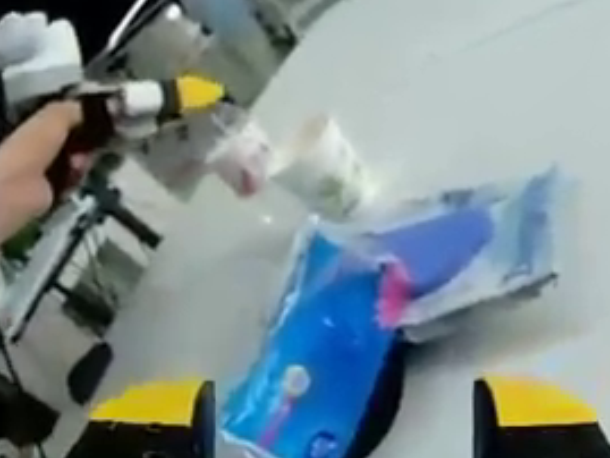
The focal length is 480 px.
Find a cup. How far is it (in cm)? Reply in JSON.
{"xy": [323, 171], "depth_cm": 38.8}
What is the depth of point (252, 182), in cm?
41.9
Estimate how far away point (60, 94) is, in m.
0.315
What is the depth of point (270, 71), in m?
3.957
